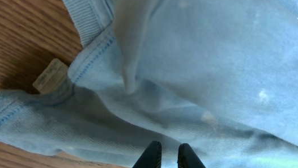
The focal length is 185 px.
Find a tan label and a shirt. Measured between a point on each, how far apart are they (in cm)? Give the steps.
Tan label: at (50, 74), depth ≈ 11.9 cm
Shirt: at (215, 67), depth ≈ 11.9 cm
Difference in the image plane ≈ 10.7 cm
Depth difference = 11.9 - 11.9 = 0.0 cm
Straight-line distance = √(difference in the image plane² + depth difference²) = √(10.7² + 0.0²) = 10.7 cm
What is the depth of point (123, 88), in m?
0.12
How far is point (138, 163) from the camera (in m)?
0.07
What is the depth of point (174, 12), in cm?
10.8
